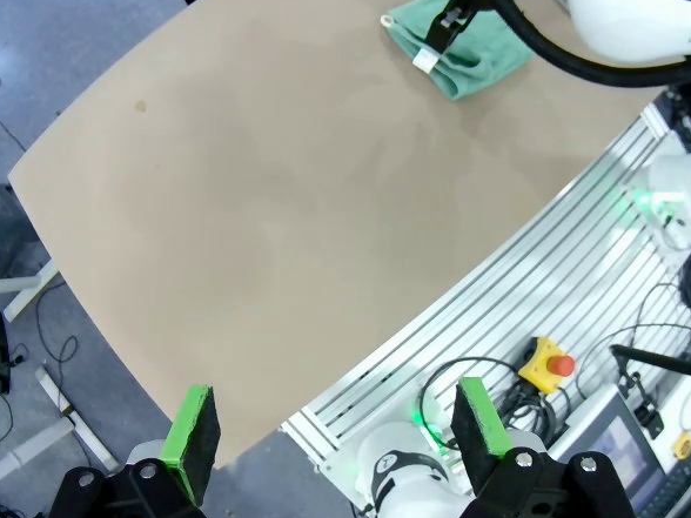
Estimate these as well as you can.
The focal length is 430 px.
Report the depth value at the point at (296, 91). 578 mm
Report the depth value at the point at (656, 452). 710 mm
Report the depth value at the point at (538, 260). 741 mm
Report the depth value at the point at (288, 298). 576 mm
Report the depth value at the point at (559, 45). 605 mm
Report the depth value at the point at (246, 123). 573 mm
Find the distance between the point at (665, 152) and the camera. 749 mm
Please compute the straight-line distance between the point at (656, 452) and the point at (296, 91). 1036 mm
